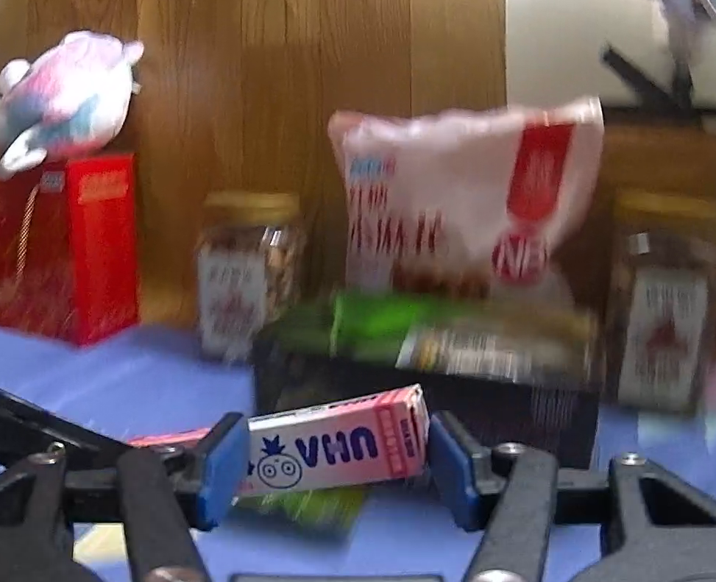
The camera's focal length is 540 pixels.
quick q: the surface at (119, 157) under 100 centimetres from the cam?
yes
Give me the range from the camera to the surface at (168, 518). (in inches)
2.7 inches
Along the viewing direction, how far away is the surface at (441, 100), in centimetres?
47.6 centimetres
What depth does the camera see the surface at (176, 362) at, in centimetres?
48.5 centimetres
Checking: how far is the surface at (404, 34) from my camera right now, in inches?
18.4 inches
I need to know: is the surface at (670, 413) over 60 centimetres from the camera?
no
